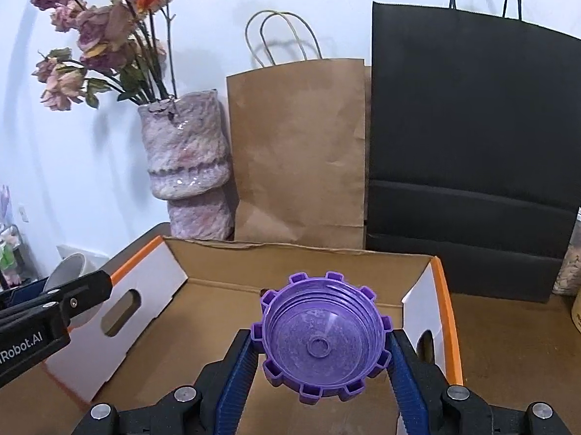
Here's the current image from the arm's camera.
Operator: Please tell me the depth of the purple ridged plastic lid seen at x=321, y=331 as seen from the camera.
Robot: 11.0 cm
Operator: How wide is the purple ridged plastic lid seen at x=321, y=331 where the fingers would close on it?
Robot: 4.8 cm
